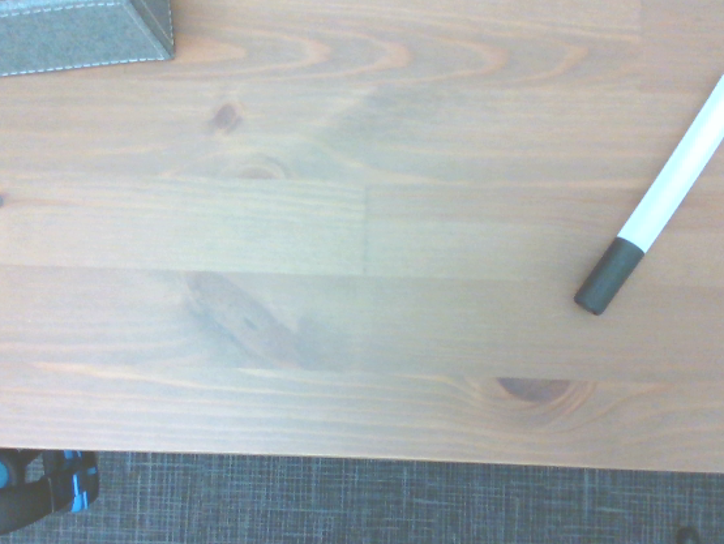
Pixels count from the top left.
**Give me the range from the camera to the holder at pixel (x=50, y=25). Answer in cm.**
That's 32.6 cm.

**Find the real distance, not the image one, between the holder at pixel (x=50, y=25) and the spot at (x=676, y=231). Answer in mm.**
Roughly 288 mm in a straight line.

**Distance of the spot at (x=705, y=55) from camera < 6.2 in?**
No

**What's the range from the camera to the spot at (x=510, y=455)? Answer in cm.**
It's about 36.8 cm away.

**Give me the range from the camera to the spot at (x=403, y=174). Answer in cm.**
The spot at (x=403, y=174) sits about 37.3 cm away.

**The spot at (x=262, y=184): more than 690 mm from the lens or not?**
No

